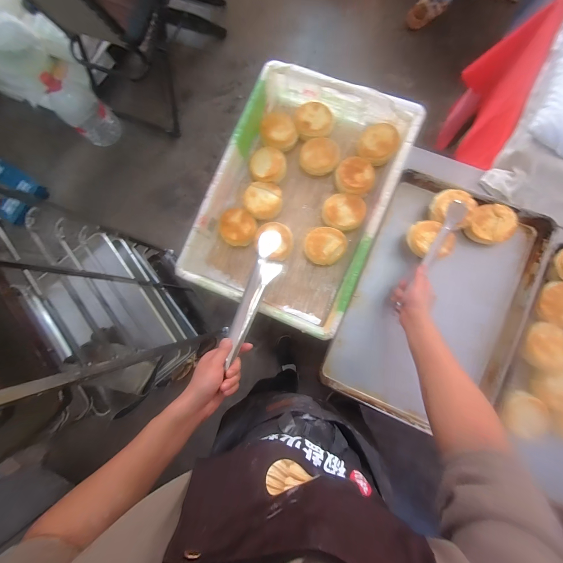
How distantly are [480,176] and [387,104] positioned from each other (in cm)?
32.1

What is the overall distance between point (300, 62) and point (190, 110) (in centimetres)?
73.0

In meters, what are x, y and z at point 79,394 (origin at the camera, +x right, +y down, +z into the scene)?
(-0.735, 0.411, 0.960)

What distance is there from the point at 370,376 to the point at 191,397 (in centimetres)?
53.0

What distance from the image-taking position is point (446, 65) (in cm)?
143.4

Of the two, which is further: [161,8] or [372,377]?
[161,8]

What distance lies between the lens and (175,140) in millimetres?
1619

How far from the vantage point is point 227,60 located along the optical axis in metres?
1.612

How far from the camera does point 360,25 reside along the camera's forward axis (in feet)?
5.479

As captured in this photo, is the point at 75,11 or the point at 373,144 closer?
the point at 373,144

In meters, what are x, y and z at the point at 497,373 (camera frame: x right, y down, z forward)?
(0.523, 0.222, 0.639)

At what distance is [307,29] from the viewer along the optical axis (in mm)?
1691

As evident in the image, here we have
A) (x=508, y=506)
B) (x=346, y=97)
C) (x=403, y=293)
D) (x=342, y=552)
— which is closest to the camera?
(x=342, y=552)

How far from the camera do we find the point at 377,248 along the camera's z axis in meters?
0.734

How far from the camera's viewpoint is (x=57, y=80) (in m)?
1.448

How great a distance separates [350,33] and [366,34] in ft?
0.324

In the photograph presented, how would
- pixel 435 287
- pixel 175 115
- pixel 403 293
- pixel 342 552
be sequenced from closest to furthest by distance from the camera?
pixel 342 552 → pixel 403 293 → pixel 435 287 → pixel 175 115

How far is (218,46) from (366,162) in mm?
1559

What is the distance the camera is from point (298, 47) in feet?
5.419

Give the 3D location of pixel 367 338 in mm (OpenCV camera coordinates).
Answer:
(251, 166, 770)

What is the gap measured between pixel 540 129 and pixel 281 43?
164.3 cm

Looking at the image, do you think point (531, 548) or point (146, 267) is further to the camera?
point (146, 267)

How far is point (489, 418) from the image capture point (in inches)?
15.55
